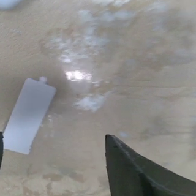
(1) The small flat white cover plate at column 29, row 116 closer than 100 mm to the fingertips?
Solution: Yep
